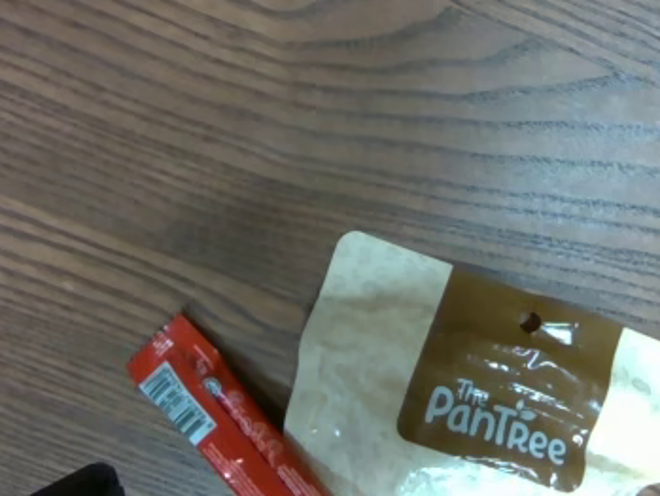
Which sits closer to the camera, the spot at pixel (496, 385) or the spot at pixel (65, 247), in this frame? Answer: spot at pixel (496, 385)
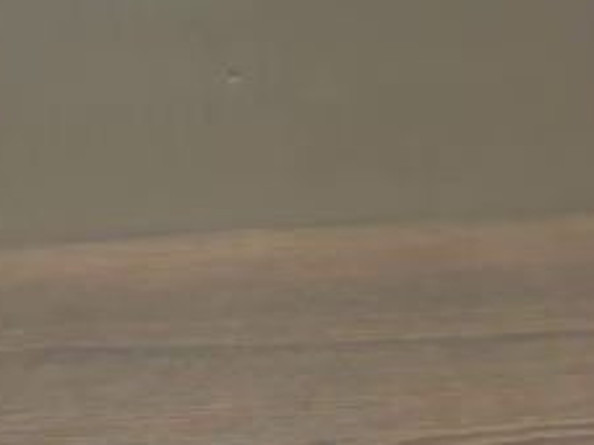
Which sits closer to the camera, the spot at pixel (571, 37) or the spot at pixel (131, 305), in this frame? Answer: spot at pixel (131, 305)
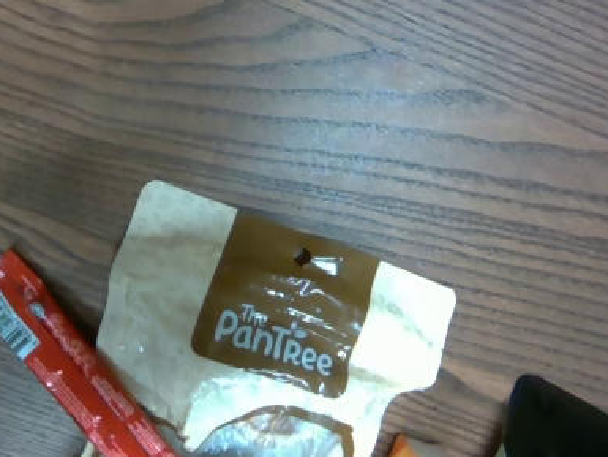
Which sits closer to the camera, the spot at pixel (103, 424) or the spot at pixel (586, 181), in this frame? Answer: spot at pixel (103, 424)
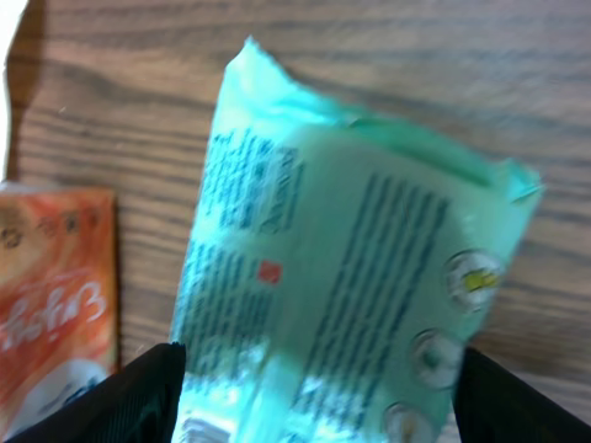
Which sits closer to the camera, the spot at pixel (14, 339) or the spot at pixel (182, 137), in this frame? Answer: spot at pixel (14, 339)
